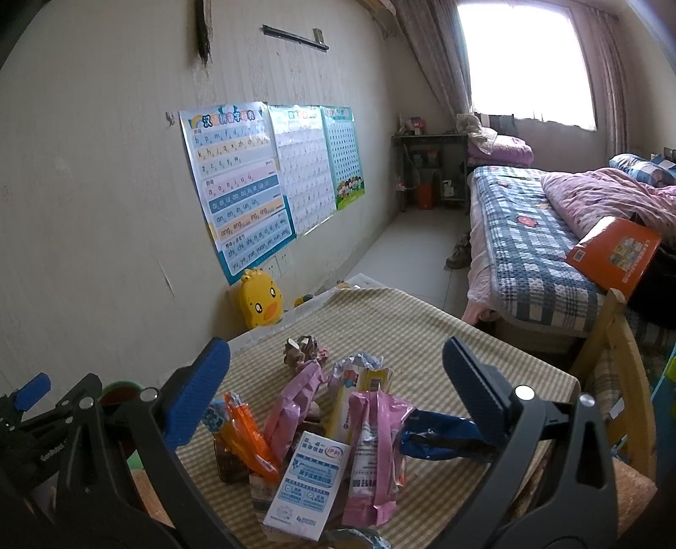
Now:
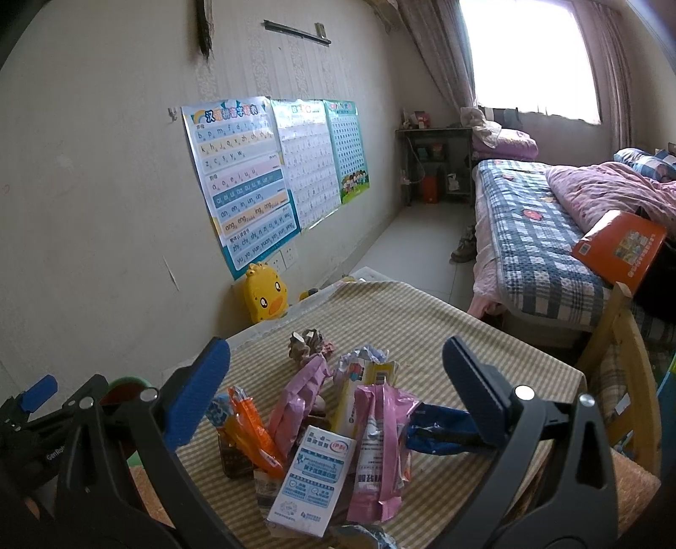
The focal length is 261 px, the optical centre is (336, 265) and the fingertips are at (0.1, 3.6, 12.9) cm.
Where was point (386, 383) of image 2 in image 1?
[380, 390]
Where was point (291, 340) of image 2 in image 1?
[286, 346]
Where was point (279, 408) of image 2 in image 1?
[274, 414]
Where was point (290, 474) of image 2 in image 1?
[286, 478]
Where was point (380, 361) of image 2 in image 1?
[374, 367]
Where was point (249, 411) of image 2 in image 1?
[245, 417]
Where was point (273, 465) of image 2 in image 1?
[268, 470]
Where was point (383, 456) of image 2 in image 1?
[377, 461]
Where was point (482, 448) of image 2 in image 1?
[476, 453]
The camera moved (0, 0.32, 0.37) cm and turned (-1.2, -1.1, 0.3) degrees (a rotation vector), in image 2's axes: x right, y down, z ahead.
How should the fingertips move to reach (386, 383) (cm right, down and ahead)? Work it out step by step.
Same point in image 1: (380, 390)
Lens distortion: small
Corrected for the turn = (380, 390) rotated by (1.2, 1.1, -0.3) degrees = (385, 384)
Shift in x = 385 - 386 = -1 px, too small to triangulate
Depth: about 25.2 cm
Right of the camera: about 5.3 cm
Down from the camera: about 12.6 cm
Offset = (right, down, depth) - fingertips = (5.3, 12.6, 25.2) - (0.1, 3.6, 12.9) = (5.2, 9.0, 12.3) cm
Is that point where the fingertips would close? no
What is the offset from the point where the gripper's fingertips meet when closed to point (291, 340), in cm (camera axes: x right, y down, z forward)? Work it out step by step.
Same point in image 1: (286, 346)
Lens distortion: small
Corrected for the turn = (286, 346) rotated by (1.2, 1.1, -0.3) degrees = (292, 340)
Shift in x = 292 - 291 = 1 px, too small to triangulate
Depth: about 36.8 cm
Right of the camera: about -6.5 cm
Down from the camera: about 11.0 cm
Offset = (right, down, depth) - fingertips = (-6.5, 11.0, 36.8) - (0.1, 3.6, 12.9) = (-6.6, 7.4, 23.9) cm
Is that point where the fingertips would close? no
